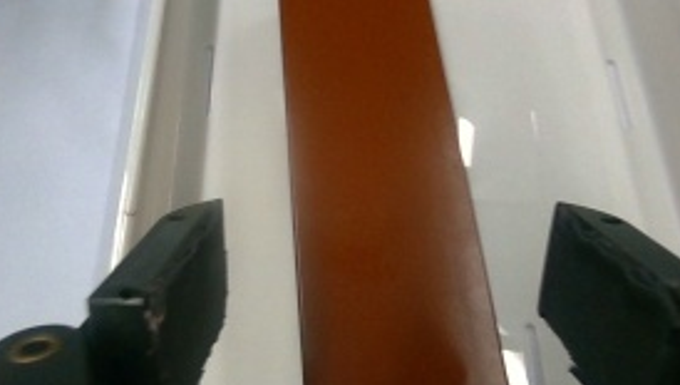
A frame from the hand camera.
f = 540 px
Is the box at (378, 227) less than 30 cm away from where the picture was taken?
Yes.
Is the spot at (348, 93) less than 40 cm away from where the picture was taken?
Yes.
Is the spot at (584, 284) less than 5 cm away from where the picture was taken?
No.
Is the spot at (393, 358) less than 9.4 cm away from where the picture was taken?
No.
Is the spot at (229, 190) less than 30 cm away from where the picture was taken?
Yes.
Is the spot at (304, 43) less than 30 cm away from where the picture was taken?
Yes.
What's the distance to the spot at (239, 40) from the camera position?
Approximately 23.0 cm.
